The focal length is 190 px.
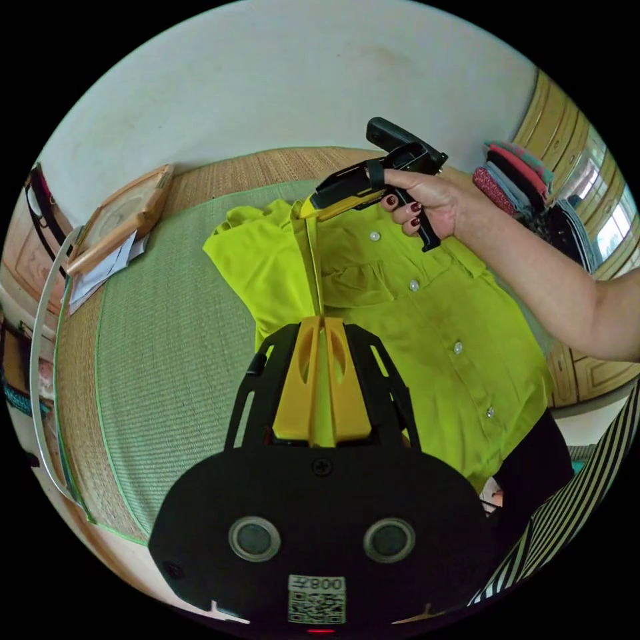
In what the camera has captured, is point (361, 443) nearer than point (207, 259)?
Yes

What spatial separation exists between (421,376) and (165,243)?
50.2cm

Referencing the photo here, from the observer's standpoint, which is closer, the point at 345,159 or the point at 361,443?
the point at 361,443

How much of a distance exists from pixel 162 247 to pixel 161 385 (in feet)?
0.869

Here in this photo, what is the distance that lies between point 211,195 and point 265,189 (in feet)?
0.437

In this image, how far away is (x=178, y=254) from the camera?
0.874 feet

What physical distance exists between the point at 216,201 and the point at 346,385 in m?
0.456

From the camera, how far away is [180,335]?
0.220 m

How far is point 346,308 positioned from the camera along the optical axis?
0.842ft

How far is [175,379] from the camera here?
199mm

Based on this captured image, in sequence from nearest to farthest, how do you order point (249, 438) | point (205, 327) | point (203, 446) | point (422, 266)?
point (249, 438), point (203, 446), point (205, 327), point (422, 266)

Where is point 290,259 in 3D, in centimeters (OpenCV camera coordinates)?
(-4.6, -9.8, 26.0)

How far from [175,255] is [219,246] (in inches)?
4.09

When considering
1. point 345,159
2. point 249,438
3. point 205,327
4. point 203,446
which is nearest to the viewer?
point 249,438

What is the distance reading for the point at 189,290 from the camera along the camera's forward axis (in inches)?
9.65

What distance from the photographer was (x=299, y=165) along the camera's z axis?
40.5 centimetres

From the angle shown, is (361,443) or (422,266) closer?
(361,443)

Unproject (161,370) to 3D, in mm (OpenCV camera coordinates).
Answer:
(-225, 61, 199)

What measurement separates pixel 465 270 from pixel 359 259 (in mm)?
237

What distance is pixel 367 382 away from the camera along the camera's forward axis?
79mm

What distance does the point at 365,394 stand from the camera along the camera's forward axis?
0.075m

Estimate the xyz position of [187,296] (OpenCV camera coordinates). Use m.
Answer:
(-0.207, -0.046, 0.241)

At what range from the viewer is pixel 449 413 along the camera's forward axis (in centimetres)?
20.9
